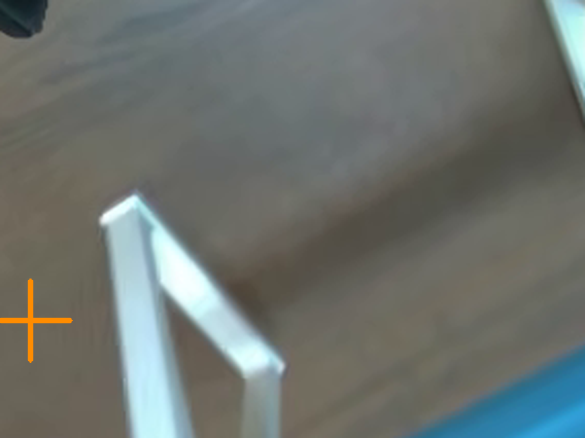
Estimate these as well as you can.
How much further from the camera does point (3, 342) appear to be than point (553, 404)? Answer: 8.9 inches
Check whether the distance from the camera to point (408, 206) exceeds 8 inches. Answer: yep
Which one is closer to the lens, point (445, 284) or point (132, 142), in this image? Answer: point (132, 142)
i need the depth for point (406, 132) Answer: 16.3 inches
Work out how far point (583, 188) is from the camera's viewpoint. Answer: 17.9 inches
